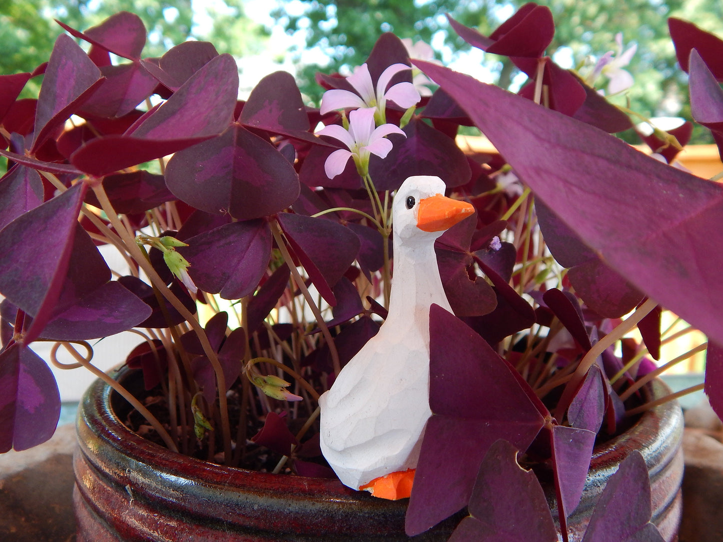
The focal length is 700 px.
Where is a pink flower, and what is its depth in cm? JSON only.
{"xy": [370, 92], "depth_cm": 21.8}
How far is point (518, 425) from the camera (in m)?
0.158
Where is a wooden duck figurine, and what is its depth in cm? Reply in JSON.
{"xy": [393, 355], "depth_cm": 16.3}
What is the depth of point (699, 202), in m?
0.118
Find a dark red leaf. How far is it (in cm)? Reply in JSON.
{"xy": [465, 418], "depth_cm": 15.8}
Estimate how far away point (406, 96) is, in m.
0.201
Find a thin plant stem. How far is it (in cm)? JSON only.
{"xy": [175, 303], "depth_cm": 17.4}
